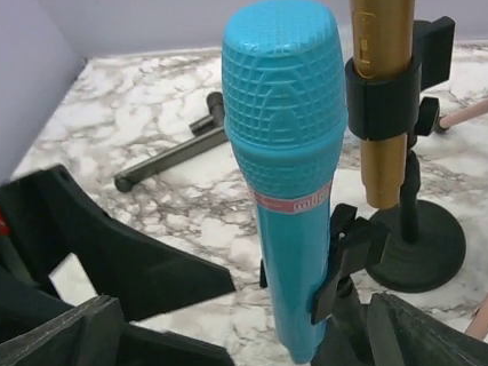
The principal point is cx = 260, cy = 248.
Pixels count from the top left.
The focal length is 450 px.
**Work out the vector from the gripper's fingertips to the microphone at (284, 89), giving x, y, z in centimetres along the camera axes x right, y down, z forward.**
(1.3, -6.8, -1.2)

